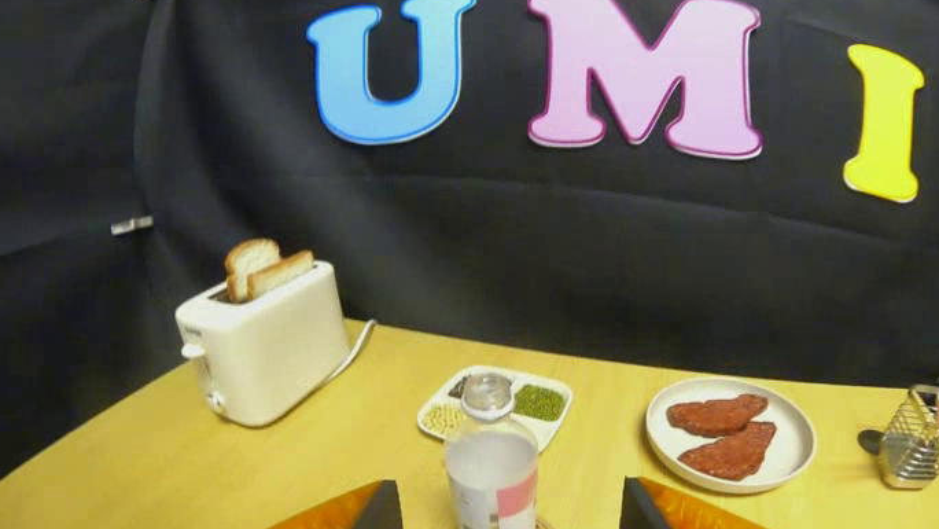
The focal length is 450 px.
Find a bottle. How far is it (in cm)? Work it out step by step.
Position in the image: (492, 488)
Opposite edges: (446, 469), (536, 469)
Size in the image = 536 - 446 = 90 px
True size ≈ 5.2 cm
Distance = focal length · true size / size in the image = 450 · 5.2 / 90 = 26.0 cm
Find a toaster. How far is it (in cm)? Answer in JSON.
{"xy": [265, 344], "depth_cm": 47.6}
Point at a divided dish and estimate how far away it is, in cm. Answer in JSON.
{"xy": [526, 406], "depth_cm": 49.7}
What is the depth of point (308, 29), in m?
0.629
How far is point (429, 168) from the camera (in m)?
0.698
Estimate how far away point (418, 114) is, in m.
0.664
